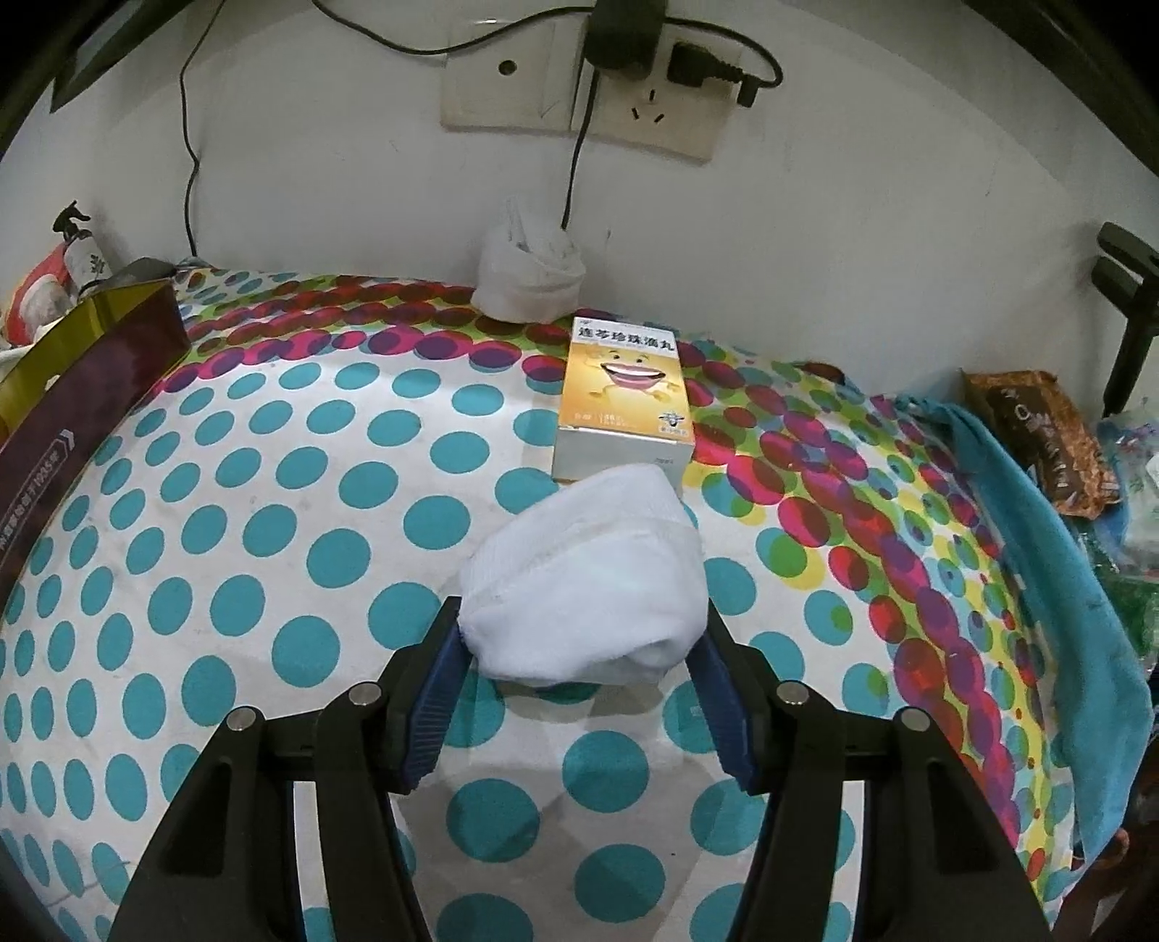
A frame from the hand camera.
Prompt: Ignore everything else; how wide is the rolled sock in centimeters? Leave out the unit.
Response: 6.0

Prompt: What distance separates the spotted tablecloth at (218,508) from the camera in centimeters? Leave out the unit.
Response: 14.0

